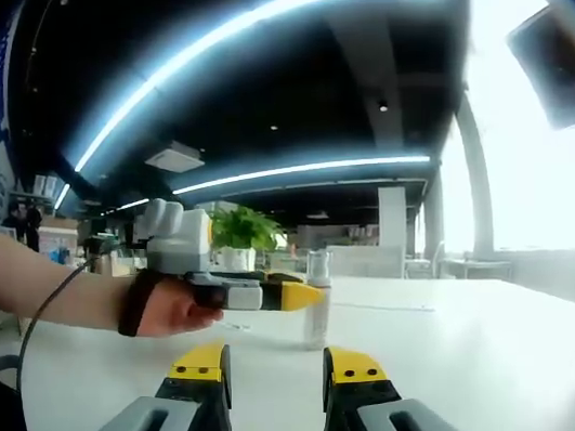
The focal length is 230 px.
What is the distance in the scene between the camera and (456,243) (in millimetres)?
2590

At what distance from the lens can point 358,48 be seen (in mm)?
1788

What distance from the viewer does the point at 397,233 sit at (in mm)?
4903

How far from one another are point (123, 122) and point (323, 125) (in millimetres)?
3121

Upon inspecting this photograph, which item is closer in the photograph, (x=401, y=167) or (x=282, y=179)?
(x=401, y=167)

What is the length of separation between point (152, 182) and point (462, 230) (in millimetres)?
6009

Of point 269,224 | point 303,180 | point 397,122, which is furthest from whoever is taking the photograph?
point 303,180

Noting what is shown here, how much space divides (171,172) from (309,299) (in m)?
5.020

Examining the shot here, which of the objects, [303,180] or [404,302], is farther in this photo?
[303,180]

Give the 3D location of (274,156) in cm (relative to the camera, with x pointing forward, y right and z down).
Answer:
(409.9, -23.2, -107.9)

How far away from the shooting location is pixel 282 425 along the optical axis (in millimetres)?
110

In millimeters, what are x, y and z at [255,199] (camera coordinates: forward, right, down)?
(5554, -784, -387)

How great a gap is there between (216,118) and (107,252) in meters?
3.077

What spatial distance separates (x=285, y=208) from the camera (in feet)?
18.026

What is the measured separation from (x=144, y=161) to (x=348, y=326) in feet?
15.902

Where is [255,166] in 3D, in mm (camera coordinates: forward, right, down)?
(4395, -626, -968)

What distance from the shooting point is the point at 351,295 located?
608mm

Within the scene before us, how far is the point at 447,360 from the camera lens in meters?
0.176

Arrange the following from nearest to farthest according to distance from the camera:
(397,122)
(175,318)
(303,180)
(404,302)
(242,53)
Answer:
(175,318) < (404,302) < (242,53) < (397,122) < (303,180)

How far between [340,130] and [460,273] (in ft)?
8.491

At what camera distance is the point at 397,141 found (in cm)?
328.0

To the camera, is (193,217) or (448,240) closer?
(193,217)

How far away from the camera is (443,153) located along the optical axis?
323.6 centimetres
